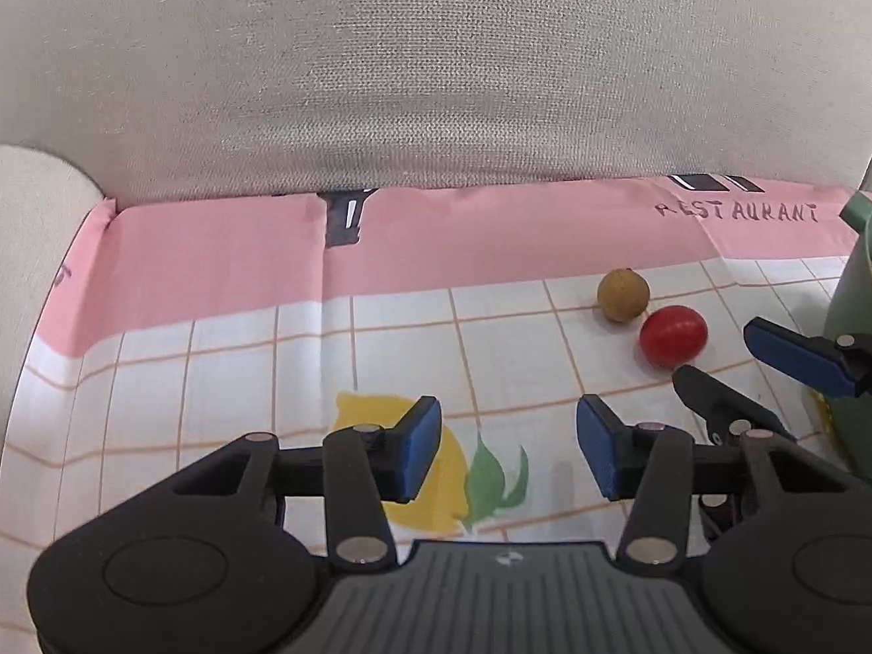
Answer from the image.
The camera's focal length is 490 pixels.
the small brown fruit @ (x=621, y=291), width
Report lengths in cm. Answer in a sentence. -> The true width of the small brown fruit @ (x=621, y=291) is 2.5 cm.
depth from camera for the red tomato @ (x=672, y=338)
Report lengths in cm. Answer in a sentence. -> Along the camera's viewing axis, the red tomato @ (x=672, y=338) is 21.1 cm out.
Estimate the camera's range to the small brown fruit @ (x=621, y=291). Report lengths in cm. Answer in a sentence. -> The small brown fruit @ (x=621, y=291) lies at roughly 22.6 cm from the camera.
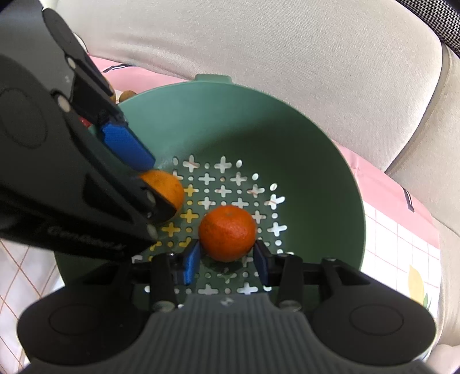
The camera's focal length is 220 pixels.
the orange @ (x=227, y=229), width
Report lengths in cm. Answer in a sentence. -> The true width of the orange @ (x=227, y=229) is 3.7 cm.
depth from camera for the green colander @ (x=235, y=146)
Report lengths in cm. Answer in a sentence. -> Along the camera's viewing axis, the green colander @ (x=235, y=146) is 20.4 cm out.
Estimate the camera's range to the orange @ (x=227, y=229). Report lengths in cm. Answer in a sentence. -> The orange @ (x=227, y=229) lies at roughly 12.8 cm from the camera.
